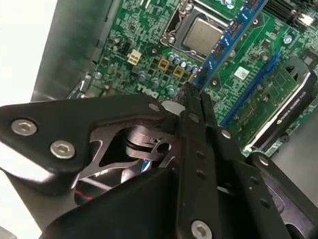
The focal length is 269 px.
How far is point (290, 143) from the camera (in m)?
0.330
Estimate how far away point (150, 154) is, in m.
0.118
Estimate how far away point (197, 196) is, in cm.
7.6
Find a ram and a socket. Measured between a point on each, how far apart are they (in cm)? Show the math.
Ram: at (235, 26), depth ≈ 17.4 cm
Socket: at (198, 26), depth ≈ 26.4 cm
Offset across the image ≈ 3.5 cm
Depth offset = 26.4 - 17.4 = 9.0 cm
Straight-line distance = √(offset across the image² + depth offset²) = √(3.5² + 9.0²) = 9.7 cm
